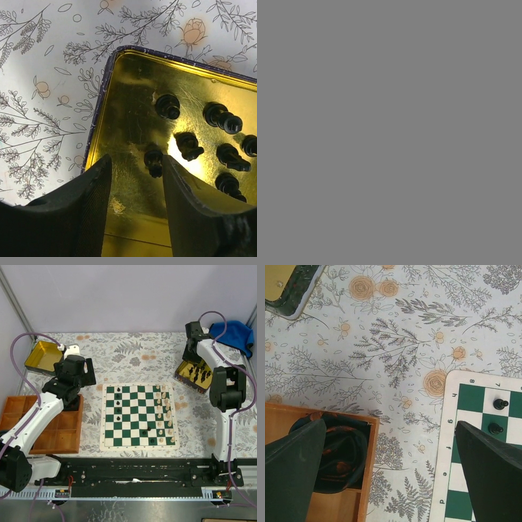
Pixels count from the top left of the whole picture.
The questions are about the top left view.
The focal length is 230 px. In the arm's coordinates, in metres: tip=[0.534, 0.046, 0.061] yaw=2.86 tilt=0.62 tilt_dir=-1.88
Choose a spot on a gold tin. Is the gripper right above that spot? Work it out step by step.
Gold tin: at (134, 107)
Going straight down, the gripper lands at: (137, 137)
Offset right in the picture ~ -0.002 m
Offset up in the picture ~ 0.026 m
Picture right, in the arm's axes = (cos(yaw), sin(yaw)) = (cos(2.86), sin(2.86)) = (-0.961, 0.278)
Picture up, in the arm's axes = (-sin(yaw), cos(yaw)) = (-0.278, -0.961)
Move = offset right * picture right + offset up * picture up = -0.002 * (-0.961, 0.278) + 0.026 * (-0.278, -0.961) = (-0.005, -0.026) m
Target = tip + move = (0.534, 0.046) + (-0.005, -0.026) = (0.529, 0.020) m
Distance to move = sqrt((-0.005)**2 + (-0.026)**2) = 0.026 m
Lined up (within 0.02 m)? 0.026 >= 0.02, so no
